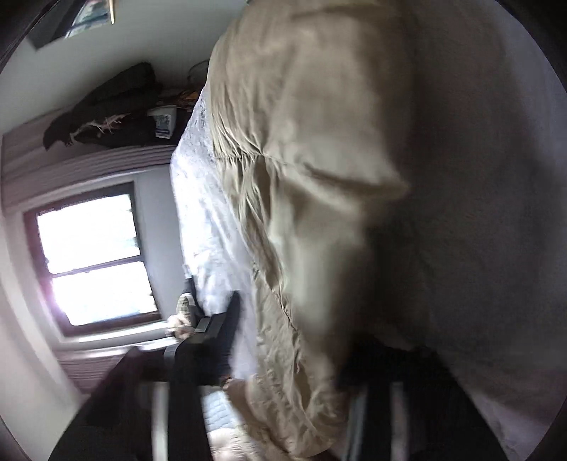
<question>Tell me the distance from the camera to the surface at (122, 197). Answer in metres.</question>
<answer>1.49</answer>
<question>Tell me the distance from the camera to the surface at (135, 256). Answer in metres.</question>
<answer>1.67</answer>
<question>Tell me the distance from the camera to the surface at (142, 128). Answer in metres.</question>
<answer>1.08</answer>
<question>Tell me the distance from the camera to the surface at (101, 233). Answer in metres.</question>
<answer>1.51</answer>
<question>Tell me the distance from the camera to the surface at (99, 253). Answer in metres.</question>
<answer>1.55</answer>
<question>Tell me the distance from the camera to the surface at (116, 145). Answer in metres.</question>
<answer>1.08</answer>
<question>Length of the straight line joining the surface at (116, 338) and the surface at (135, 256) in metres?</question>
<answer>0.94</answer>
